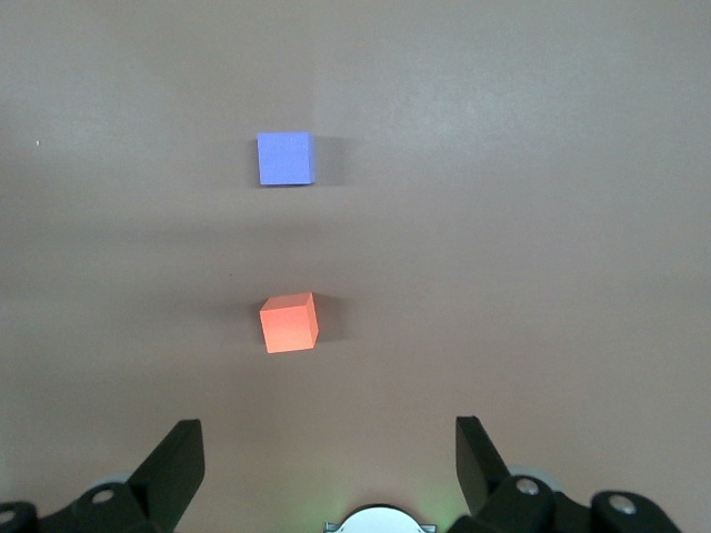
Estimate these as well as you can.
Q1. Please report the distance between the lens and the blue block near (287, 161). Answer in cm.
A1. The camera sees the blue block near (287, 161) at a depth of 50.9cm.

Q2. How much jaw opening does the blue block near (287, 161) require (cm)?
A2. From the image, the width of the blue block near (287, 161) is estimated at 6.6cm.

